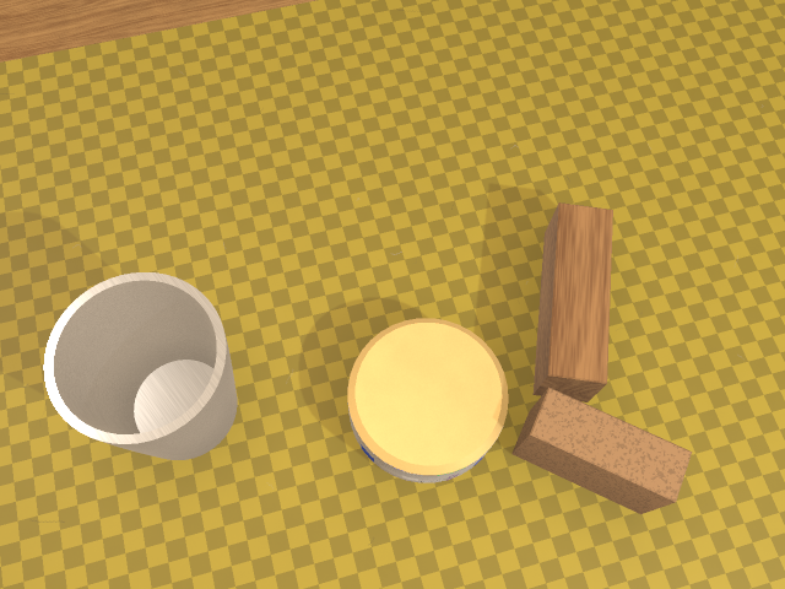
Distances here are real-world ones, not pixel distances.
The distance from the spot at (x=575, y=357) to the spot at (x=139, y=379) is 23.9 cm.
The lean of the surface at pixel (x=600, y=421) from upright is 90°.
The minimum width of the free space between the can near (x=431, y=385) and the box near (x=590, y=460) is 1.2 cm.
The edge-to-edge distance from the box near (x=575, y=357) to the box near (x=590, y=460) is 1.0 cm.
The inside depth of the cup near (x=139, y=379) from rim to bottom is 9.3 cm.
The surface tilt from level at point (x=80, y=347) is 85°.
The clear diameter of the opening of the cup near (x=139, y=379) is 7.2 cm.
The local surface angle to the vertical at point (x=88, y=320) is 5°.
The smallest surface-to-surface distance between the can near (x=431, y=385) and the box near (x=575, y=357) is 2.0 cm.
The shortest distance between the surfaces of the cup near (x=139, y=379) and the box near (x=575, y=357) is 16.2 cm.
